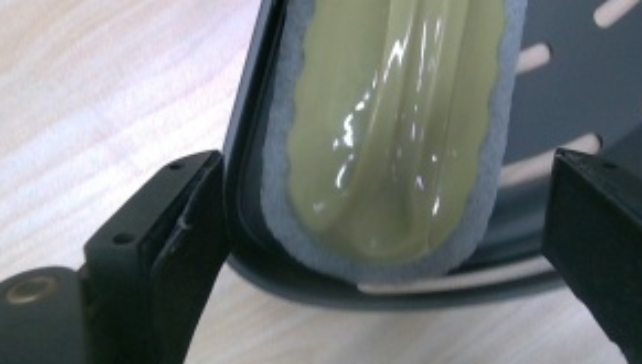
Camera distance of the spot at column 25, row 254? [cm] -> Roughly 18.5 cm from the viewpoint.
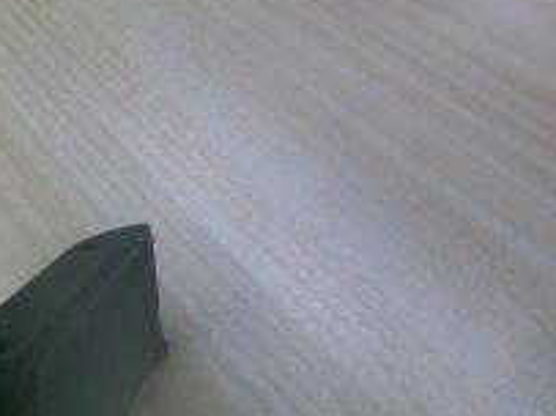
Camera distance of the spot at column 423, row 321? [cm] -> Roughly 10.2 cm from the viewpoint.
